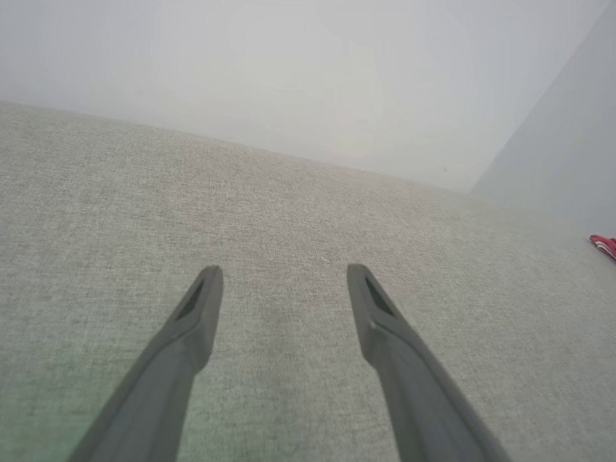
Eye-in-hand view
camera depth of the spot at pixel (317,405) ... 4.8 inches
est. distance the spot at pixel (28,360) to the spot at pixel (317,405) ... 4.1 inches
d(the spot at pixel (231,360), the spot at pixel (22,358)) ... 2.9 inches
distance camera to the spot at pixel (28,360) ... 4.0 inches
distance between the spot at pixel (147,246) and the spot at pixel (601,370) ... 10.2 inches
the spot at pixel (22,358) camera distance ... 4.0 inches
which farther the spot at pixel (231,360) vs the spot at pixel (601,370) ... the spot at pixel (601,370)
